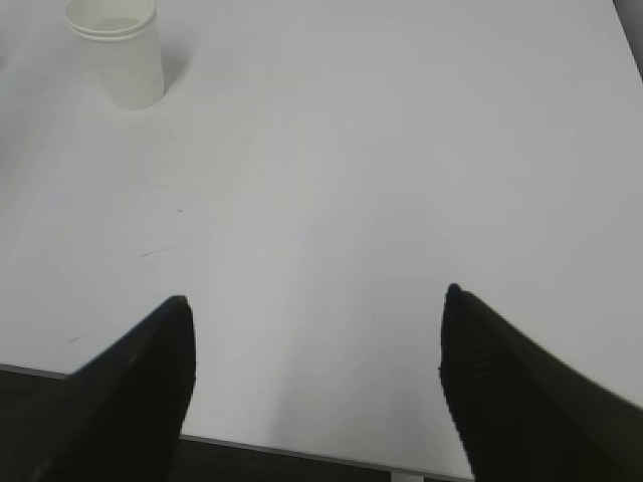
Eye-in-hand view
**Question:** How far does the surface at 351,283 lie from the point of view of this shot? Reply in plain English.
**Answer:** The surface at 351,283 sits 39.0 cm from the camera.

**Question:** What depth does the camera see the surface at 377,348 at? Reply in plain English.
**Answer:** The camera depth at the surface at 377,348 is 36.1 cm.

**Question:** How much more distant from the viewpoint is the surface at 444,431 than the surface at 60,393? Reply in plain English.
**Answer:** Depth-wise, the surface at 444,431 exceeds the surface at 60,393 by 25.5 cm.

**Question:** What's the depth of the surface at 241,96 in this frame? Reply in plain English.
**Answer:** The camera is separated from the surface at 241,96 by 50.3 cm.

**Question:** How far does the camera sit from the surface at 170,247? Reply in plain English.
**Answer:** Along the camera's viewing axis, the surface at 170,247 is 40.0 cm out.

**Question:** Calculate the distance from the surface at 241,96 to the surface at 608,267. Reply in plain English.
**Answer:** The Euclidean distance from the surface at 241,96 to the surface at 608,267 measures 37.1 cm.

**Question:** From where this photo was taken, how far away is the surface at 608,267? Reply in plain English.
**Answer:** The surface at 608,267 is at a depth of 41.1 cm.

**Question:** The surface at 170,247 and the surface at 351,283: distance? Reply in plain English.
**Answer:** The distance from the surface at 170,247 to the surface at 351,283 is 14.9 cm.

